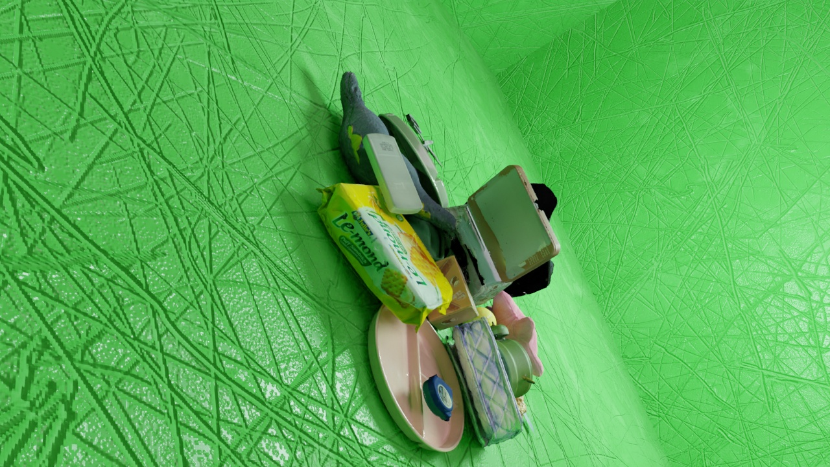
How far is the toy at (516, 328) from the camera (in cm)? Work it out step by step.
Edges: (493, 299), (543, 368)
Actual span across the line of sight: about 17.4 cm
Apparent span = sqrt((543 - 493)^2 + (368 - 299)^2) = 85 px
Focal length: about 600 px
Depth = focal length * actual span / apparent span = 600 * 17.4 / 85 = 122.8 cm
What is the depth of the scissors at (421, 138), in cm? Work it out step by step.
Edges: (405, 114), (441, 163)
Actual span across the line of sight: about 15.6 cm
Apparent span = sqrt((441 - 405)^2 + (163 - 114)^2) = 61 px
Depth = focal length * actual span / apparent span = 600 * 15.6 / 61 = 153.4 cm
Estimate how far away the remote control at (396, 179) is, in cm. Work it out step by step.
Edges: (375, 133), (408, 214)
Actual span across the line of sight: about 13.8 cm
Apparent span = sqrt((408 - 375)^2 + (214 - 133)^2) = 87 px
Depth = focal length * actual span / apparent span = 600 * 13.8 / 87 = 95.2 cm
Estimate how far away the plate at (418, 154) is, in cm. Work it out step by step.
Edges: (389, 113), (447, 206)
Actual span across the line of sight: about 21.4 cm
Apparent span = sqrt((447 - 389)^2 + (206 - 113)^2) = 110 px
Depth = focal length * actual span / apparent span = 600 * 21.4 / 110 = 116.7 cm
